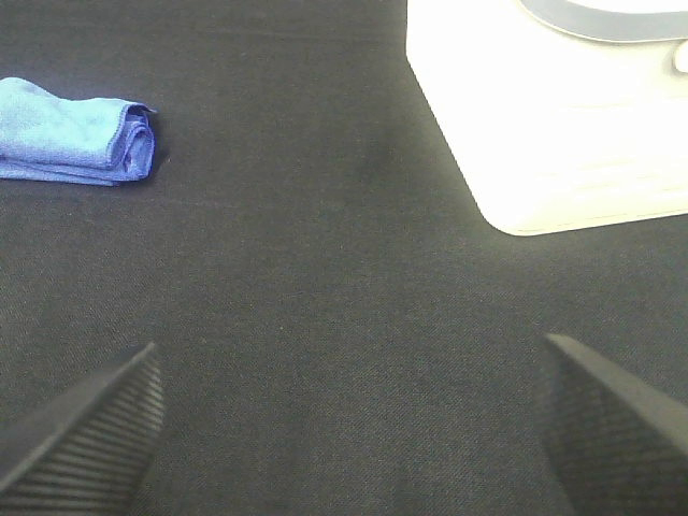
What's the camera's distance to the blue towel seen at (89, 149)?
I'd say 450 millimetres.
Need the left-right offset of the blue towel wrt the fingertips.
Roughly 204 millimetres to the left.
